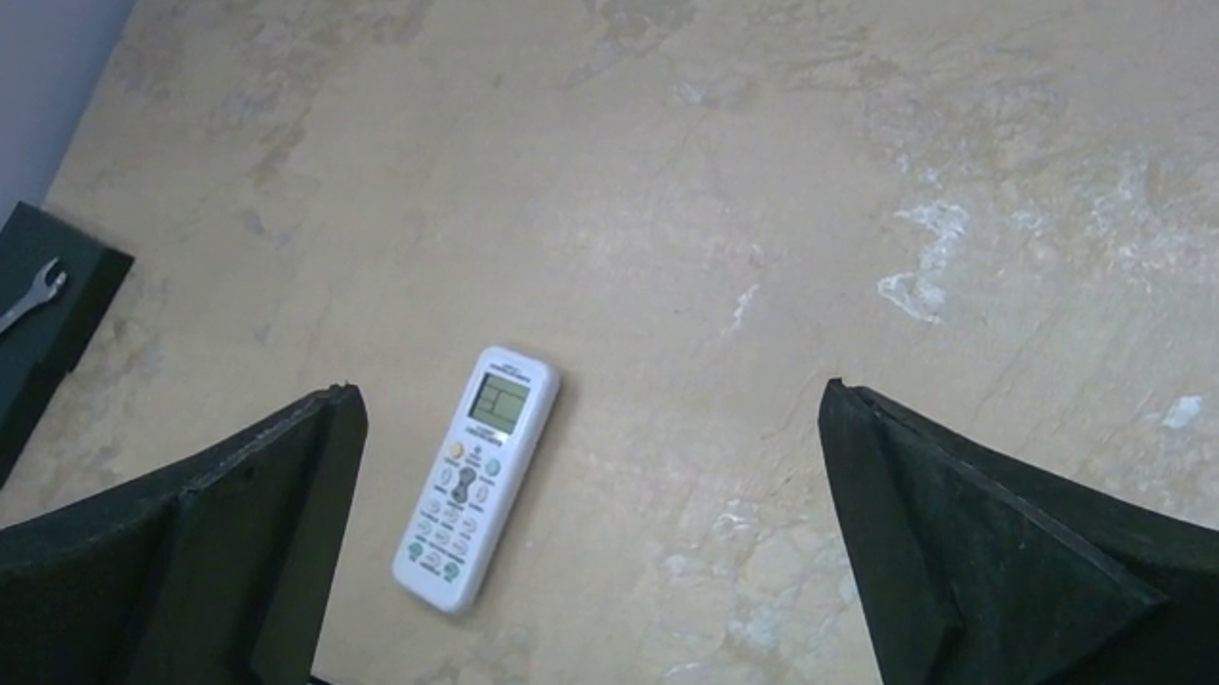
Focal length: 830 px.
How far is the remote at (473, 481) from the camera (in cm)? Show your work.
True span ≈ 13.0 cm
Edges: (426, 600), (523, 357)
Apparent span = √((523 - 426)² + (600 - 357)²) = 262 px
Depth = focal length × true span / apparent span = 830 × 13.0 / 262 = 41.2 cm
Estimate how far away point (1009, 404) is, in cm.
35.3
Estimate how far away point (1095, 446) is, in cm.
33.4
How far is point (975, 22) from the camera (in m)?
0.423
